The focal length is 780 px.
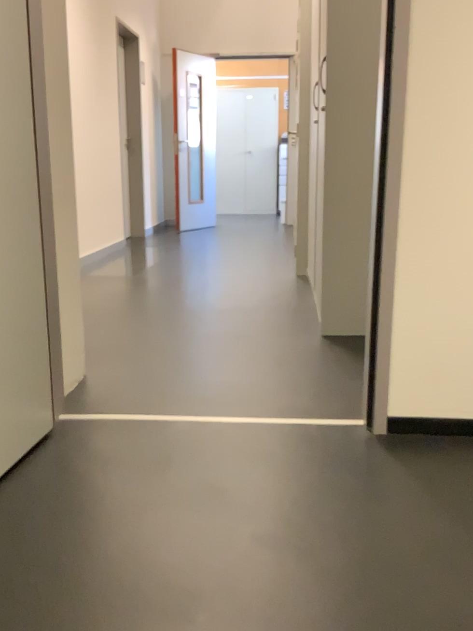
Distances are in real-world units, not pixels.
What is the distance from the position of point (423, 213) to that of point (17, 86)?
1.07 metres

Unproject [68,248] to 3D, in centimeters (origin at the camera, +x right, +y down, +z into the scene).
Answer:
(-54, -21, 252)

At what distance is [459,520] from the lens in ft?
5.27

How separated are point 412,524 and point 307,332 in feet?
6.30

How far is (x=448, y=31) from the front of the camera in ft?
6.41

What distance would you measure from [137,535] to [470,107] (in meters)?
1.32

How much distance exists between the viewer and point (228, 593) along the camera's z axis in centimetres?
132

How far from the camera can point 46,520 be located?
5.24 ft

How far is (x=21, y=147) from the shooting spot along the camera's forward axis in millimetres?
1961

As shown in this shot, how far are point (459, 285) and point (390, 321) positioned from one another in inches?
7.9

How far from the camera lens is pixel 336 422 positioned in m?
2.22

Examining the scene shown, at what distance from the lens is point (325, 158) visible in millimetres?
3413

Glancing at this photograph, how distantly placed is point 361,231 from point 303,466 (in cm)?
167

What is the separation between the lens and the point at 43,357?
214 cm

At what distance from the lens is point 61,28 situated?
250cm

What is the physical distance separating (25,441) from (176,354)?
1.17m

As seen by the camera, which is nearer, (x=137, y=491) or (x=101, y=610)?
(x=101, y=610)

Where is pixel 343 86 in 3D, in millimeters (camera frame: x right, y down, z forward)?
(452, -965, 3340)

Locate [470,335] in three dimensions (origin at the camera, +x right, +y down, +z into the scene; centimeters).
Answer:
(63, 6, 209)
